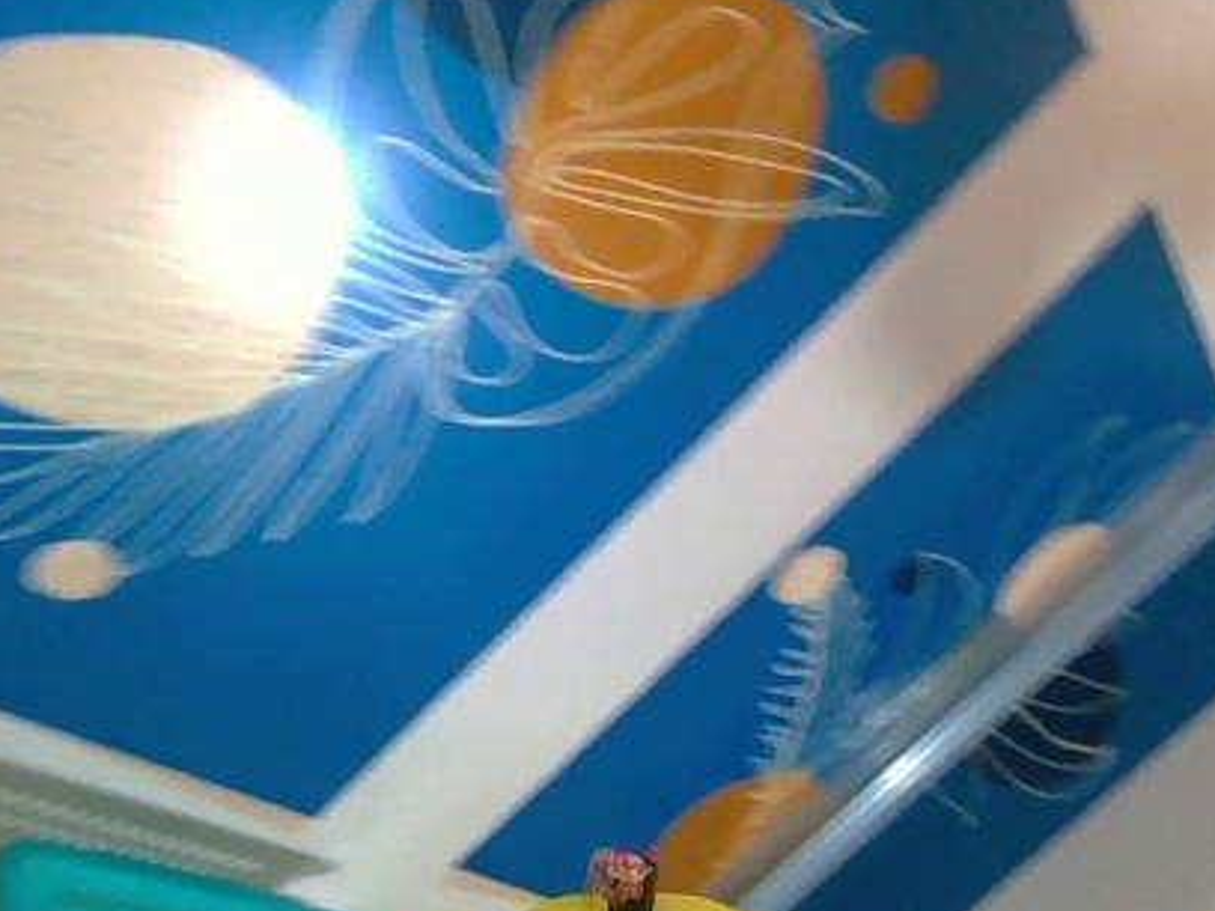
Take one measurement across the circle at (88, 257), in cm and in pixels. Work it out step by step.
Physical size ~ 16.1 cm
Endpoints: (24, 408), (181, 41)
Size in pixels = sqrt((181 - 24)**2 + (408 - 41)**2) = 399 px
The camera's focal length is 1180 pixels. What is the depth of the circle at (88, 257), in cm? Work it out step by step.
Depth = focal length * physical size / size in pixels = 1180 * 16.1 / 399 = 47.6 cm
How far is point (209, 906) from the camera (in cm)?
61.4
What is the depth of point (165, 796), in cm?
64.0
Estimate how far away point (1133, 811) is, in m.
0.84
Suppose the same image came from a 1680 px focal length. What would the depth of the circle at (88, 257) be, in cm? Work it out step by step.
Depth = focal length * physical size / size in pixels = 1680 * 16.1 / 399 = 67.8 cm
